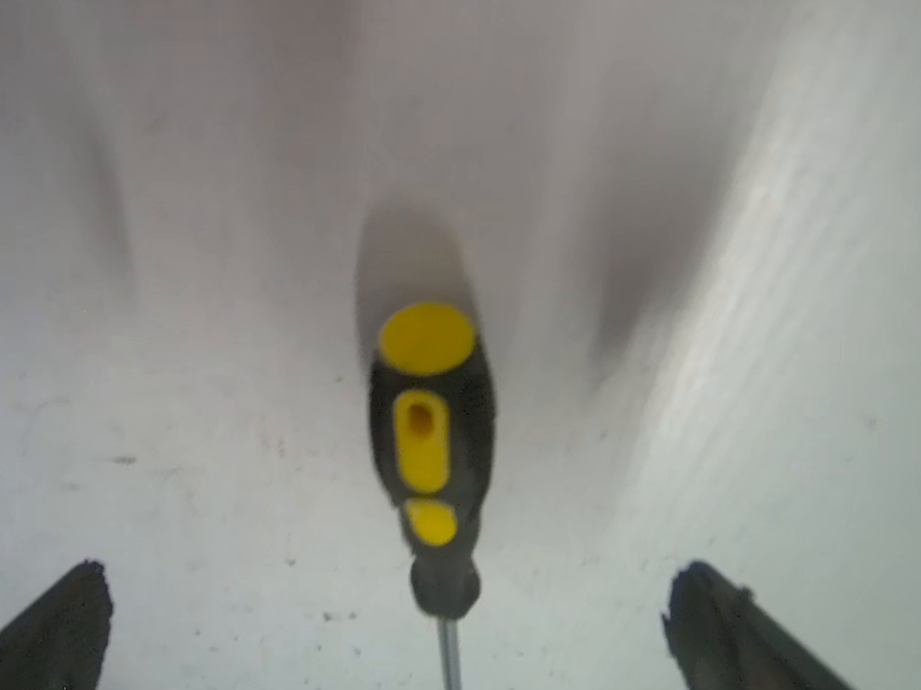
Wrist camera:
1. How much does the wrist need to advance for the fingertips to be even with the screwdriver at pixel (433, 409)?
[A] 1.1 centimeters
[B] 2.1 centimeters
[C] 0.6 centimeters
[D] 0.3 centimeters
B
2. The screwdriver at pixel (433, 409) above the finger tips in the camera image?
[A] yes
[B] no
A
